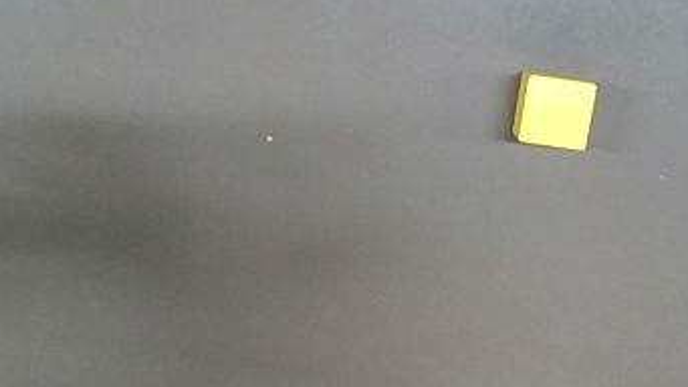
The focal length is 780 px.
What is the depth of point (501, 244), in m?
0.635
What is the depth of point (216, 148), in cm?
62.6
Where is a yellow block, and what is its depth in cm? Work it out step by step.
Pixel: (557, 111)
Opposite edges: (515, 106), (591, 117)
Apparent size = √((591 - 515)² + (117 - 106)²) = 77 px
True size ≈ 5.5 cm
Distance = focal length · true size / apparent size = 780 · 5.5 / 77 = 55.7 cm
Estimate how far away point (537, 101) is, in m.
0.567
